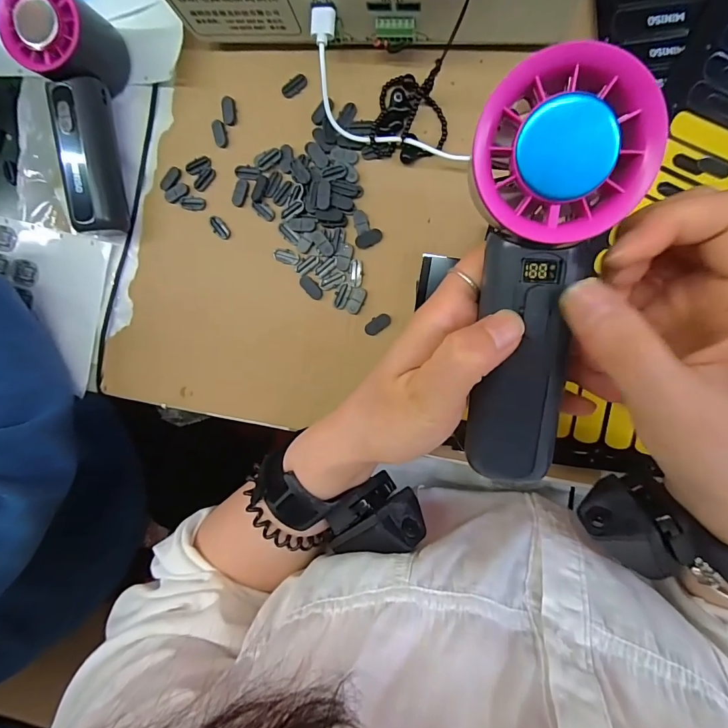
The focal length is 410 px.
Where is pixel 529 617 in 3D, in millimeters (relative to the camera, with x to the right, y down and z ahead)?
(82, 123, 201)

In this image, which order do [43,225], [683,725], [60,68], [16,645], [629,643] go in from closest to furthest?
[683,725] < [629,643] < [60,68] < [43,225] < [16,645]

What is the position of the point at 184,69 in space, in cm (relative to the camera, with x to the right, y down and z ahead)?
(-13.1, -21.8, 29.7)

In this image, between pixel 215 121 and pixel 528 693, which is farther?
pixel 215 121

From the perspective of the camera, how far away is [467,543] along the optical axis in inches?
9.06

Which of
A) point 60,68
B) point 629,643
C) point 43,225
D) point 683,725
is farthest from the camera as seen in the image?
point 43,225

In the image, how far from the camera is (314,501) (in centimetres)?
22.4

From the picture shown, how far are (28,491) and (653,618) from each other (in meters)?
0.376

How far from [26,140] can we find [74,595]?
466 millimetres

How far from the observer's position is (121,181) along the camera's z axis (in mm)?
312

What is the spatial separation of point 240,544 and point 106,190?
269 mm

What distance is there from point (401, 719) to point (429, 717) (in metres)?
0.011

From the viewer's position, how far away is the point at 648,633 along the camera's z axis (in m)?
0.191

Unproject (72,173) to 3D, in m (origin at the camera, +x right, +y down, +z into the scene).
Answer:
(-0.203, -0.135, 0.290)

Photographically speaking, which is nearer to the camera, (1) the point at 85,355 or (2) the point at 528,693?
(2) the point at 528,693

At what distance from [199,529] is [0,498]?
0.407 feet

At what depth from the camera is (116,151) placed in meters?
0.306

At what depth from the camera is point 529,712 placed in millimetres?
165

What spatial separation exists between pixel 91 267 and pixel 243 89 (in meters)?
0.179

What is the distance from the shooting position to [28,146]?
1.117ft

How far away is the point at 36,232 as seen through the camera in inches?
13.37

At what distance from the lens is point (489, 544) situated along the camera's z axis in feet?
0.751

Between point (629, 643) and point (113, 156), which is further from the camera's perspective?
point (113, 156)
